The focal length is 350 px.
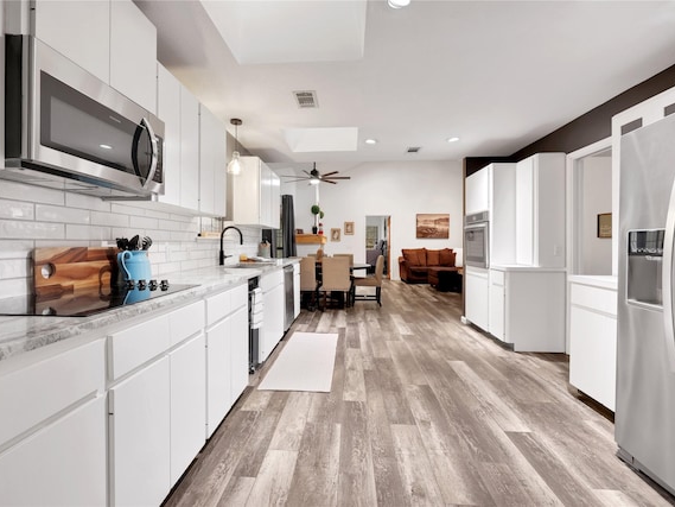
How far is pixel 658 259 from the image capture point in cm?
175

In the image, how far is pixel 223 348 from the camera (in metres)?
2.09

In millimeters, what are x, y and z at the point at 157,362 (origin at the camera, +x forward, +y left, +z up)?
(1336, 697, -422)

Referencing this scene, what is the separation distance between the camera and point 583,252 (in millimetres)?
3873

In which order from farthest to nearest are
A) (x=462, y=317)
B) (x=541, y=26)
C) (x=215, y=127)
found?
(x=462, y=317)
(x=215, y=127)
(x=541, y=26)

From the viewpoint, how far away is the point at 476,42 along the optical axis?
2.31m

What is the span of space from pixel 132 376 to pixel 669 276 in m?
2.21

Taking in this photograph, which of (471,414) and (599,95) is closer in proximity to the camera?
(471,414)

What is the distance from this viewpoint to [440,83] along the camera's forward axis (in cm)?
290

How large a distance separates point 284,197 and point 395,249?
3621 mm

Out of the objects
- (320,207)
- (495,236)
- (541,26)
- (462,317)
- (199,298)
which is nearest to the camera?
(199,298)

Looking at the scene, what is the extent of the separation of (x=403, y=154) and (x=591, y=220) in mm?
2484

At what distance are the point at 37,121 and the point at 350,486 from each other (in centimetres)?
190

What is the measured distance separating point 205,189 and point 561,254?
3.73m

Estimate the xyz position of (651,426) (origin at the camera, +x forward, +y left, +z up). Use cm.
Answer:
(173, -150, -83)

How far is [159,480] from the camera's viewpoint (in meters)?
1.35

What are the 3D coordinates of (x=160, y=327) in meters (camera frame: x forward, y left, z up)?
(1.35, 0.69, -0.29)

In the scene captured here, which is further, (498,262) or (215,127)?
(498,262)

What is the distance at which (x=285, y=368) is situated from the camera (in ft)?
10.5

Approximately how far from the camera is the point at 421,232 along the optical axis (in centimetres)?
1042

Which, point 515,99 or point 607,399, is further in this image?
point 515,99

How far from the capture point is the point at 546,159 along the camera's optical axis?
12.9 ft

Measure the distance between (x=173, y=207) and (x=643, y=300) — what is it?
2748 mm
